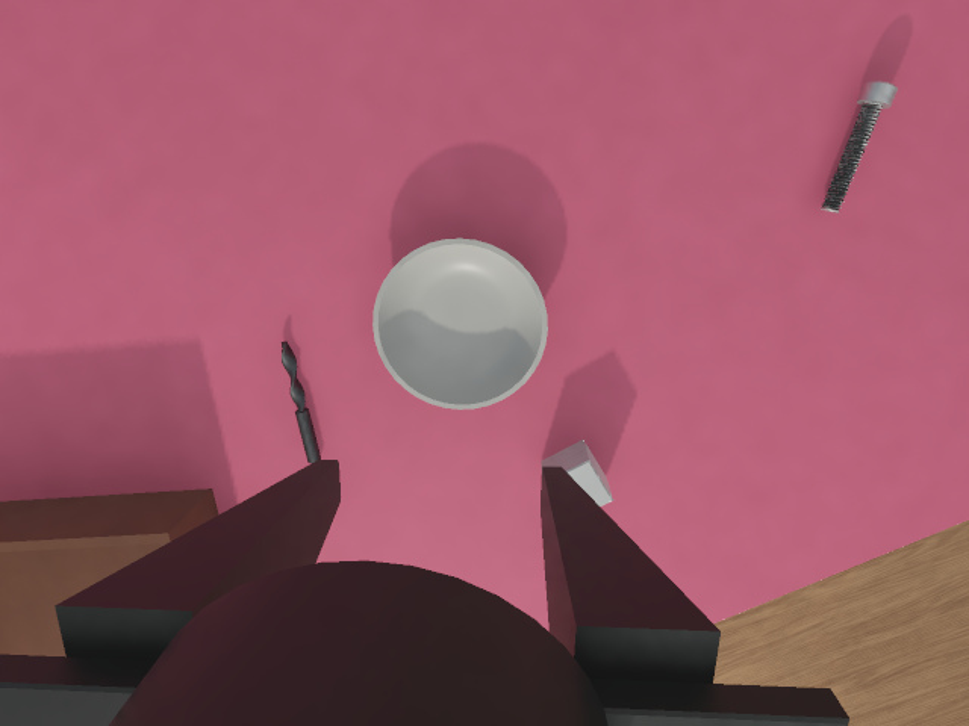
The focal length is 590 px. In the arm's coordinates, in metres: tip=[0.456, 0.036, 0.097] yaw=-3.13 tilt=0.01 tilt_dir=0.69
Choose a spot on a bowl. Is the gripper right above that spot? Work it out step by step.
Bowl: pixel (461, 324)
Where the gripper would land: (479, 324)
Error right in the image ≈ -0.011 m
Error up in the image ≈ 0.000 m
Image right, in the arm's axes = (cos(yaw), sin(yaw)) = (cos(-3.13), sin(-3.13)) = (-1.000, -0.012)
Image up, in the arm's axes = (-sin(yaw), cos(yaw)) = (0.012, -1.000)
Move = error right × image right + error up × image up = -0.011 × (-1.000, -0.012) + 0.000 × (0.012, -1.000) = (0.011, 0.000) m
Target = tip + move = (0.456, 0.036) + (0.011, 0.000) = (0.467, 0.036) m
Distance to move = √(0.011² + 0.000²) = 0.011 m
Lined up (within 0.02 m)? 0.011 < 0.02, so yes
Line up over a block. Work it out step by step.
Block: pixel (583, 471)
Where the gripper would land: (479, 324)
Error right in the image ≈ 0.062 m
Error up in the image ≈ -0.079 m
Image right, in the arm's axes = (cos(yaw), sin(yaw)) = (cos(-3.13), sin(-3.13)) = (-1.000, -0.012)
Image up, in the arm's axes = (-sin(yaw), cos(yaw)) = (0.012, -1.000)
Move = error right × image right + error up × image up = 0.062 × (-1.000, -0.012) + (-0.079) × (0.012, -1.000) = (-0.063, 0.078) m
Target = tip + move = (0.456, 0.036) + (-0.063, 0.078) = (0.393, 0.114) m
Distance to move = √((-0.063)² + 0.078²) = 0.100 m
Lined up to begin with (within 0.02 m)? 0.100 ≥ 0.02, so no
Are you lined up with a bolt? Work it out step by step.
Bolt: pixel (859, 139)
Where the gripper would land: (479, 324)
Error right in the image ≈ 0.192 m
Error up in the image ≈ 0.104 m
Image right, in the arm's axes = (cos(yaw), sin(yaw)) = (cos(-3.13), sin(-3.13)) = (-1.000, -0.012)
Image up, in the arm's axes = (-sin(yaw), cos(yaw)) = (0.012, -1.000)
Move = error right × image right + error up × image up = 0.192 × (-1.000, -0.012) + 0.104 × (0.012, -1.000) = (-0.191, -0.106) m
Target = tip + move = (0.456, 0.036) + (-0.191, -0.106) = (0.265, -0.070) m
Distance to move = √((-0.191)² + (-0.106)²) = 0.218 m
Lined up (within 0.02 m)? 0.218 ≥ 0.02, so no
